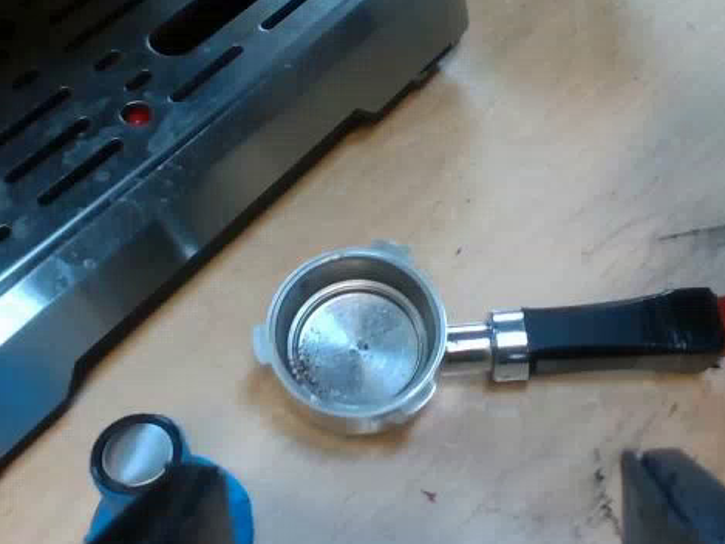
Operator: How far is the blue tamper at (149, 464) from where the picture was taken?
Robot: 25.0 centimeters
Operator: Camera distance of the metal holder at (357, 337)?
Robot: 33.2 centimeters
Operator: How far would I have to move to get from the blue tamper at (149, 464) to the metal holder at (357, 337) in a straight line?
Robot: 10.2 centimeters
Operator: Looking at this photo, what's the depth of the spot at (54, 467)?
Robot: 32.4 centimeters
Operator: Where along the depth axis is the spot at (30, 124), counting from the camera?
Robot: 34.1 centimeters
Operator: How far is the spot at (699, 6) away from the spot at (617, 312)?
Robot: 21.1 centimeters
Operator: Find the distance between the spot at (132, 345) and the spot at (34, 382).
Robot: 5.0 centimeters
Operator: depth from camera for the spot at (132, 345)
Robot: 35.2 centimeters
